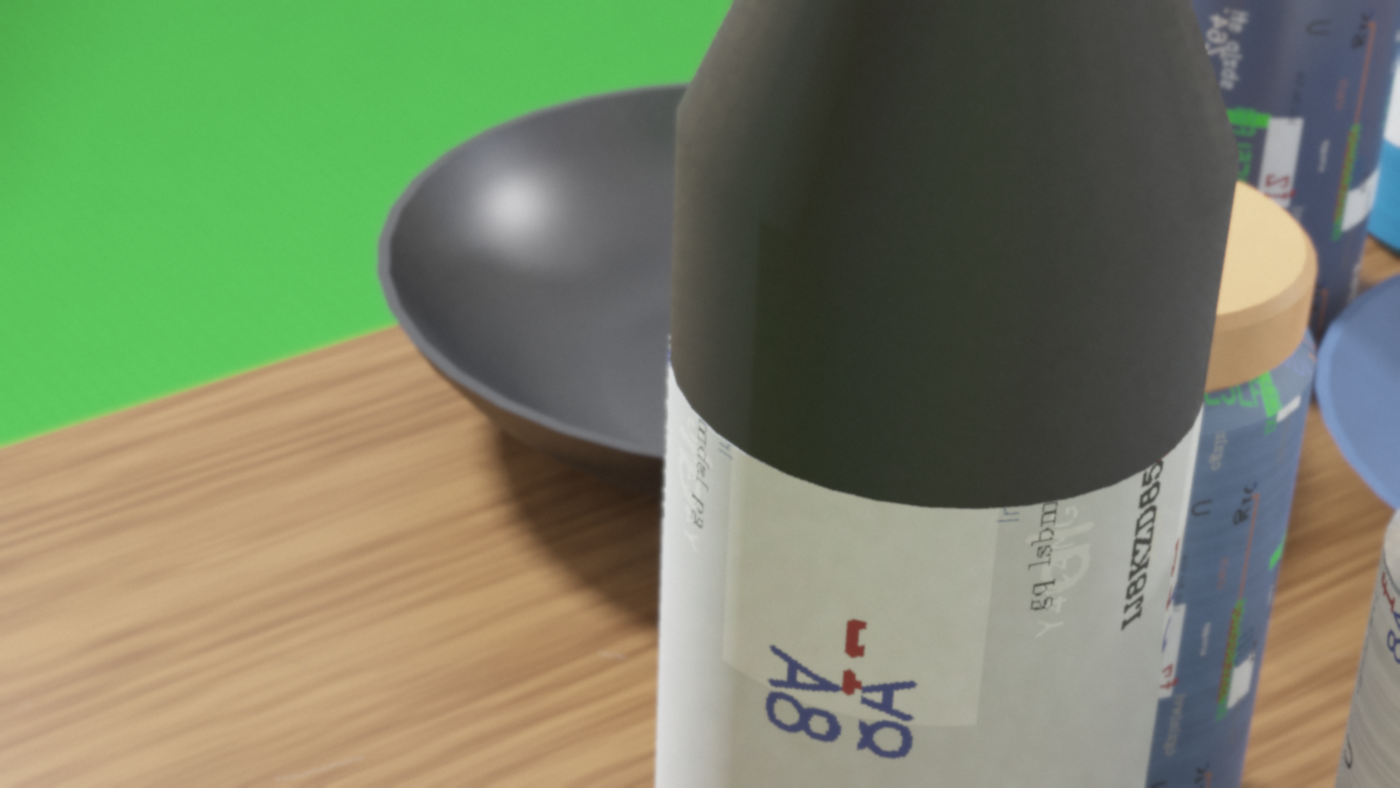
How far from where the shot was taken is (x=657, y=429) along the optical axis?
25.00 inches

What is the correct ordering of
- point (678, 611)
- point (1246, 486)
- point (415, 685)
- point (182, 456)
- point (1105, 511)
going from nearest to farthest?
point (1105, 511) < point (678, 611) < point (1246, 486) < point (415, 685) < point (182, 456)

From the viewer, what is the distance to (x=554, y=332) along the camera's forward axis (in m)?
0.666

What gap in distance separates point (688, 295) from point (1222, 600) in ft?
0.475

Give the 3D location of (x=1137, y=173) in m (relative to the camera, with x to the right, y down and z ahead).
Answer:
(0.055, -0.028, 0.338)

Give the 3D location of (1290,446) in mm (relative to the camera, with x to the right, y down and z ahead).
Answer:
(100, 9, 460)

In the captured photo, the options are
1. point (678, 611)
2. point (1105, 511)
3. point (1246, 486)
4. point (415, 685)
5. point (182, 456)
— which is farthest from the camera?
point (182, 456)

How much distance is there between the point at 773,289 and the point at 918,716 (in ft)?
0.217

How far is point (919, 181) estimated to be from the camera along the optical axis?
1.093 ft

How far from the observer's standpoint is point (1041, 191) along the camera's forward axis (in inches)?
13.12

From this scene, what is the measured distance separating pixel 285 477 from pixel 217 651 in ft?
0.215

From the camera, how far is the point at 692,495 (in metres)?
0.378

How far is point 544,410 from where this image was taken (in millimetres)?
634

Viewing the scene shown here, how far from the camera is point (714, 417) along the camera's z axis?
14.40 inches

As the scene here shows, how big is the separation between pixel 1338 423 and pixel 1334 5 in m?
0.095

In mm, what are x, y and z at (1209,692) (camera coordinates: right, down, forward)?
(90, 53, 477)

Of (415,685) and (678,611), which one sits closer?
(678,611)

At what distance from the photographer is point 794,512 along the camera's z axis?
361 millimetres

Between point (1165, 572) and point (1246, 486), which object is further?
point (1246, 486)

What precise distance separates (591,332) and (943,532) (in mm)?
323

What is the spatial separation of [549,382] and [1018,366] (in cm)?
31.6

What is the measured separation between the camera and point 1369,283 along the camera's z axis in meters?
0.713
